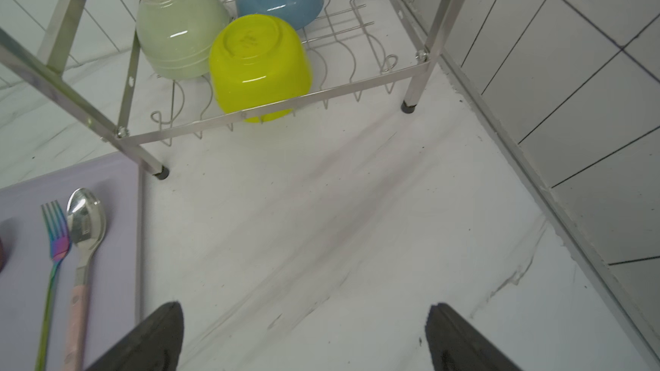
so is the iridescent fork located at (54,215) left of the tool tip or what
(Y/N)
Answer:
Y.
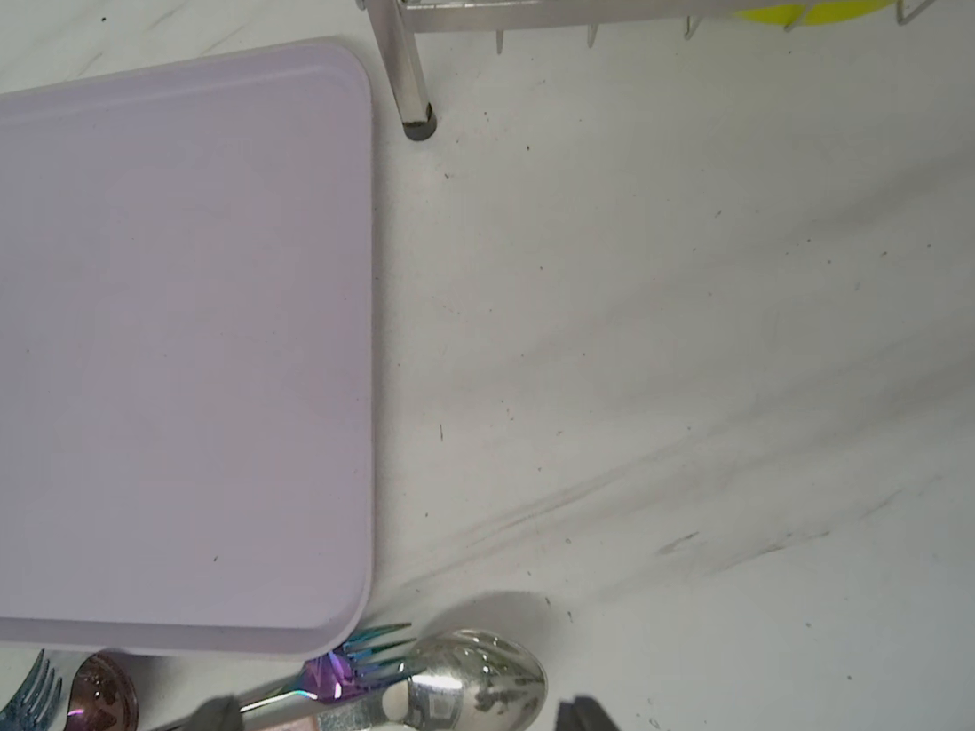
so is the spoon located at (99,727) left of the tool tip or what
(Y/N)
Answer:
Y.
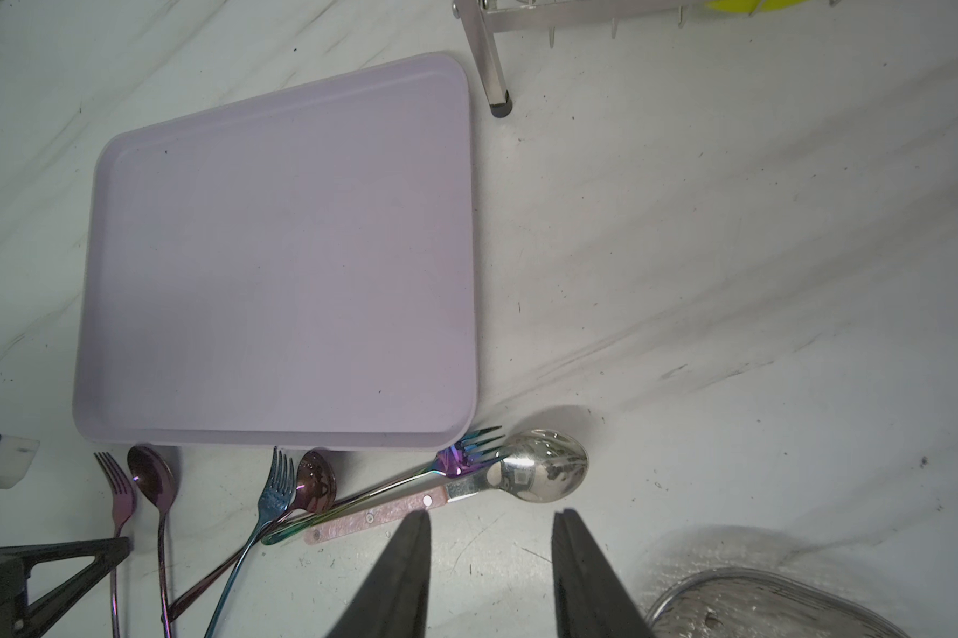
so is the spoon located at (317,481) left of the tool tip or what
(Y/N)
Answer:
Y.
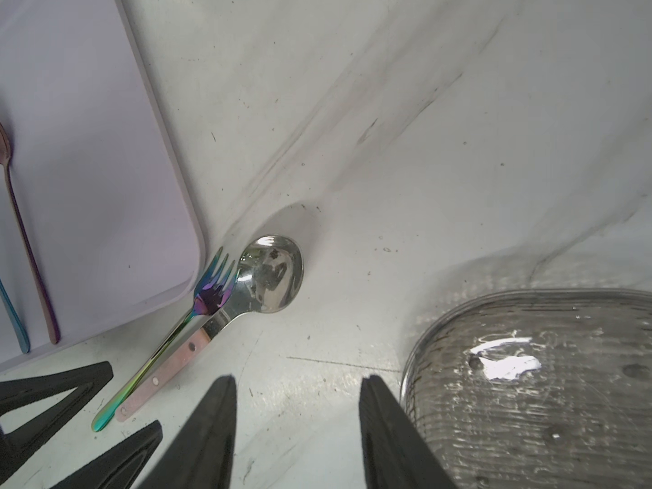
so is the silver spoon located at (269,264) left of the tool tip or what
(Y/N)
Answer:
Y.
